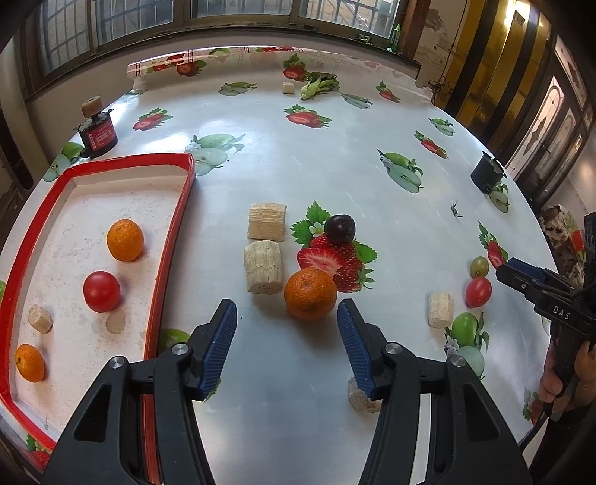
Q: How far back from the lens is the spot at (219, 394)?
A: 12.4 centimeters
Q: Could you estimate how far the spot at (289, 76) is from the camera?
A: 45.1 centimeters
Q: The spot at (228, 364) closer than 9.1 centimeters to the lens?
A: No
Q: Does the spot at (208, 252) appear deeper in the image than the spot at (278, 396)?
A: Yes
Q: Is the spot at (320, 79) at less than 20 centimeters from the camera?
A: No
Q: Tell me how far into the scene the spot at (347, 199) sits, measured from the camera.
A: 23.5 centimeters
